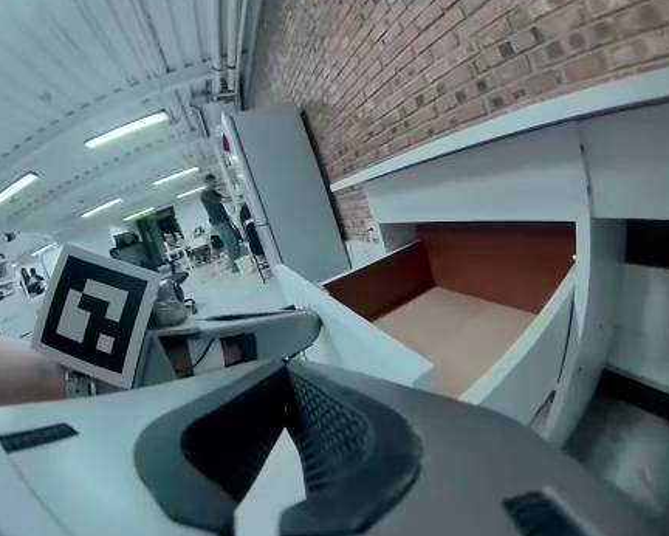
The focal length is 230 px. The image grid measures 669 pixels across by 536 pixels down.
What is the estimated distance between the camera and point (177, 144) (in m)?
3.231

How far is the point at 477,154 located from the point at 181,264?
450.9cm

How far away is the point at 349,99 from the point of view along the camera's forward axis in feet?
3.604

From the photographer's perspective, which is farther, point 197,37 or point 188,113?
point 188,113

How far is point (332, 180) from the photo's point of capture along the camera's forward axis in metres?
1.692

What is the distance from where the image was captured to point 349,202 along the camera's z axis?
1.603 m

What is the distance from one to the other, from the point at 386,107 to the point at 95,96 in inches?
130.98

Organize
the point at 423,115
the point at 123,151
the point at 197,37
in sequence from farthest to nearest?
1. the point at 123,151
2. the point at 197,37
3. the point at 423,115

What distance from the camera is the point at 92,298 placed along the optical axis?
0.081 metres

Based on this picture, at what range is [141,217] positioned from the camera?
3358mm

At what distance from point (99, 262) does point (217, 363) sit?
9.1 cm

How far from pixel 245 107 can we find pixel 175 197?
203.0 centimetres

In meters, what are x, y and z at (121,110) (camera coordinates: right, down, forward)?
(-2.613, -1.985, 1.810)

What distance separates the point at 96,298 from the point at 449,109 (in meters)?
0.983

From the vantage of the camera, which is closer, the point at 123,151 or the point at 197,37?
the point at 197,37

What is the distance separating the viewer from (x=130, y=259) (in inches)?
79.41

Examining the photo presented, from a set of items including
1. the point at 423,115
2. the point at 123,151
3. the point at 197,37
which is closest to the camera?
the point at 423,115

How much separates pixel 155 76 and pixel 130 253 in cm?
221.8

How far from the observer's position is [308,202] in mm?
1652

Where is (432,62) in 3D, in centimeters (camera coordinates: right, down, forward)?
(37.5, -69.0, 63.4)

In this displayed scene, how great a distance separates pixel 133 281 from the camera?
0.311 ft

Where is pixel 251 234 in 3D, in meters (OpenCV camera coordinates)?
(-0.958, -0.385, 2.588)

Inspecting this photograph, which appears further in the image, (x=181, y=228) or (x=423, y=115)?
(x=181, y=228)
